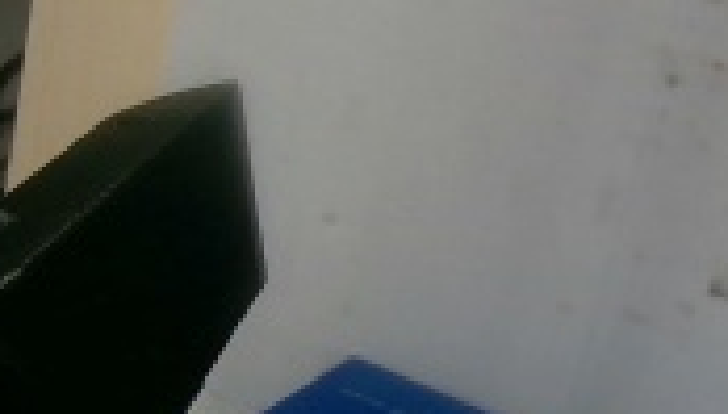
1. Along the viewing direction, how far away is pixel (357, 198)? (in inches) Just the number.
14.6
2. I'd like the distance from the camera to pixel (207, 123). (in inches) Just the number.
3.8
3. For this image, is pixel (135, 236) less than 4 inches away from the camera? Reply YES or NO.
YES
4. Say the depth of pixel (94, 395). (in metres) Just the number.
0.081
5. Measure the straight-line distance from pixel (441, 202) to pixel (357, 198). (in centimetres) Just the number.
3.6
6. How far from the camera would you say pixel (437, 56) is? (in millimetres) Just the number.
341
